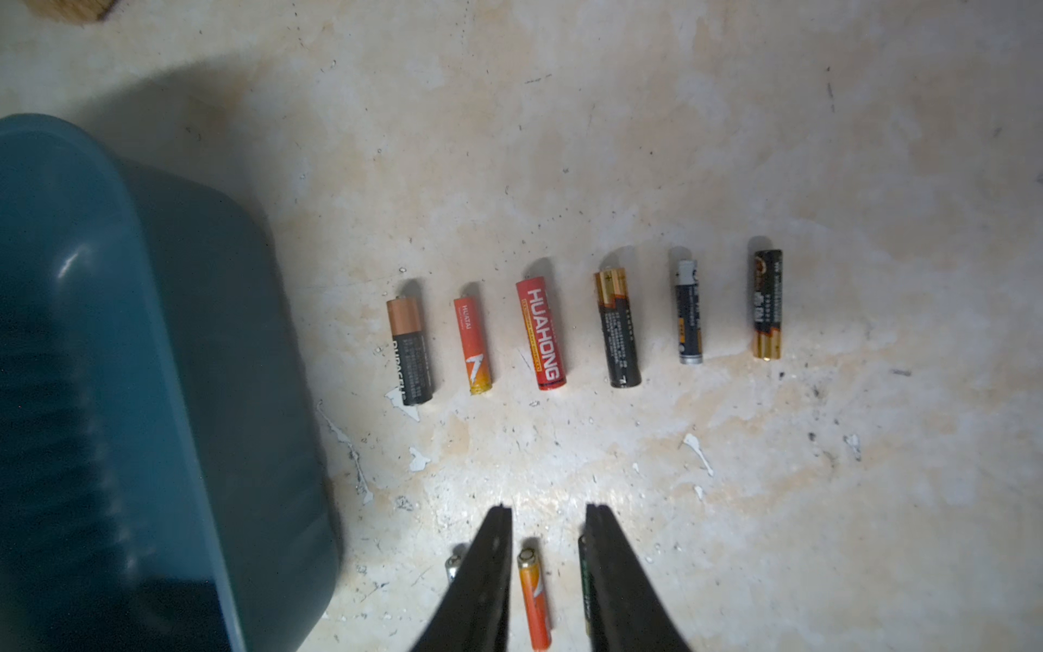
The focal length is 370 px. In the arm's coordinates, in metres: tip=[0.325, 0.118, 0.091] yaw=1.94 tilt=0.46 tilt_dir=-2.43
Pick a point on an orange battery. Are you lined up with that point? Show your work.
Orange battery: pixel (476, 356)
Spot straight below the gripper: (570, 428)
Error right in the image ≈ -0.043 m
Error up in the image ≈ 0.032 m
Image right, in the arm's axes = (cos(yaw), sin(yaw)) = (cos(1.94), sin(1.94)) = (-0.361, 0.933)
Image up, in the arm's axes = (-sin(yaw), cos(yaw)) = (-0.933, -0.361)
Move = error right × image right + error up × image up = -0.043 × (-0.361, 0.933) + 0.032 × (-0.933, -0.361) = (-0.014, -0.052) m
New position = tip + move = (0.325, 0.118) + (-0.014, -0.052) = (0.311, 0.066) m
Length of the move = √((-0.014)² + (-0.052)²) = 0.054 m
Lined up (within 0.02 m)? 0.054 ≥ 0.02, so no
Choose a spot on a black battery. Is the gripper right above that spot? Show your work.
Black battery: pixel (610, 279)
Spot straight below the gripper: (570, 428)
Error right in the image ≈ 0.018 m
Error up in the image ≈ 0.065 m
Image right, in the arm's axes = (cos(yaw), sin(yaw)) = (cos(1.94), sin(1.94)) = (-0.361, 0.933)
Image up, in the arm's axes = (-sin(yaw), cos(yaw)) = (-0.933, -0.361)
Move = error right × image right + error up × image up = 0.018 × (-0.361, 0.933) + 0.065 × (-0.933, -0.361) = (-0.067, -0.007) m
New position = tip + move = (0.325, 0.118) + (-0.067, -0.007) = (0.258, 0.111) m
Length of the move = √((-0.067)² + (-0.007)²) = 0.067 m
Lined up (within 0.02 m)? 0.067 ≥ 0.02, so no
